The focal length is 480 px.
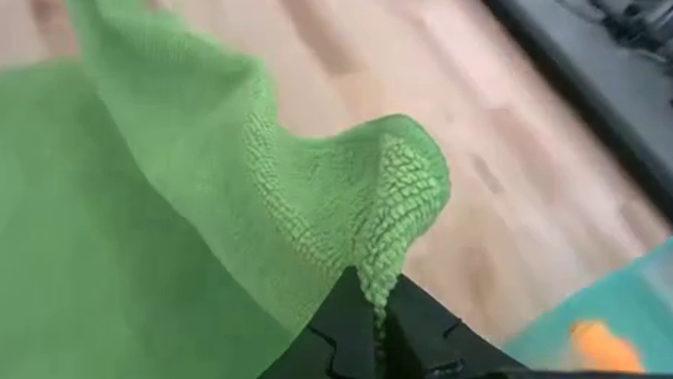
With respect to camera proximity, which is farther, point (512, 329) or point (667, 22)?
point (667, 22)

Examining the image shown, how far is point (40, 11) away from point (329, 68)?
191mm

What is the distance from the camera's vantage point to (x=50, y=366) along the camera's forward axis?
187 mm

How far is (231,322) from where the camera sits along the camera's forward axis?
22.4 centimetres

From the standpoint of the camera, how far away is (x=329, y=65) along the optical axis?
354mm

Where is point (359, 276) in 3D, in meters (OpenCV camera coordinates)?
(0.004, 0.018, 0.097)

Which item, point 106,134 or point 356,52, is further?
point 356,52

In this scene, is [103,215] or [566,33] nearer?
[103,215]

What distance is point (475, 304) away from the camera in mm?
282

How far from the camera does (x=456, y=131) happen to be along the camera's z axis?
14.37 inches

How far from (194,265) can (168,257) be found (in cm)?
1.3

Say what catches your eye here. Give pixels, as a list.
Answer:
- cloth (401, 169)

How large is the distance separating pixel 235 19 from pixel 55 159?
0.17m

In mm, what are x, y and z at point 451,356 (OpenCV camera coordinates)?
(16, 23, 65)

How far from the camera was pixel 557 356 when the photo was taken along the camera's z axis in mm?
278

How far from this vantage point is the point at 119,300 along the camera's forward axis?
0.695ft

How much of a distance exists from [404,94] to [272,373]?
1.073 feet

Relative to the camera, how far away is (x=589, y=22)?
2.64 m
